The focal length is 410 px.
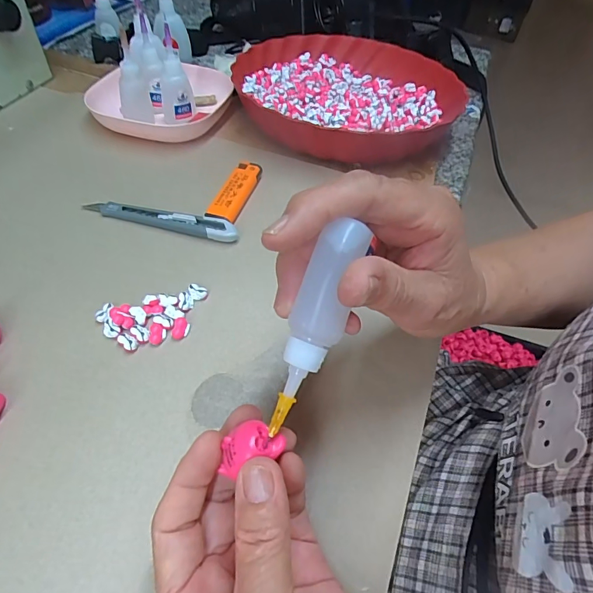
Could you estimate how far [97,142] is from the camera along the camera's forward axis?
1.369 ft

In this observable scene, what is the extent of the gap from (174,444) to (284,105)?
0.35 metres

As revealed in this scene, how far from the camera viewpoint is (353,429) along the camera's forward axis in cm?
24.4

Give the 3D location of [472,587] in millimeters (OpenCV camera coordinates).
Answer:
(100, 165, 232)

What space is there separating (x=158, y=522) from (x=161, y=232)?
0.754ft

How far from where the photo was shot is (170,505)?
0.555 ft

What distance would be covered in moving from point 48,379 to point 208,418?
0.334 ft

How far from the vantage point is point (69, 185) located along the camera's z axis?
1.307 feet

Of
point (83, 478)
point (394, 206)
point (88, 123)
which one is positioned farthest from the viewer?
point (88, 123)

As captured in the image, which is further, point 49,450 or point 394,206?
point 49,450

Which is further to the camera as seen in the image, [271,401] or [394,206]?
[271,401]

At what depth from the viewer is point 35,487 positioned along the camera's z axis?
0.697 ft

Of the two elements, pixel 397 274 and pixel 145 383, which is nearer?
pixel 397 274

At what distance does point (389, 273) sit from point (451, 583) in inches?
7.80

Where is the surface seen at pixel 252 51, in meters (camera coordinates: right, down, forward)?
(-0.052, -0.290, 0.485)

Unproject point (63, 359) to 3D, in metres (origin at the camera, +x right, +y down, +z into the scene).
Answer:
(-0.147, 0.040, 0.259)

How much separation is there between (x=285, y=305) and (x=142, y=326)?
0.14 meters

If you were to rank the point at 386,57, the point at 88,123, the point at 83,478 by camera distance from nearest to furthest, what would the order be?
1. the point at 83,478
2. the point at 88,123
3. the point at 386,57

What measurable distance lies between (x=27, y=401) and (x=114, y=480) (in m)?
0.08

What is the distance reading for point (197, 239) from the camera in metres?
0.33

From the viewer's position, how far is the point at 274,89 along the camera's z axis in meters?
0.46

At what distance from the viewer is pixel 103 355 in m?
0.26

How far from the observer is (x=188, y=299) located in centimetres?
29.0
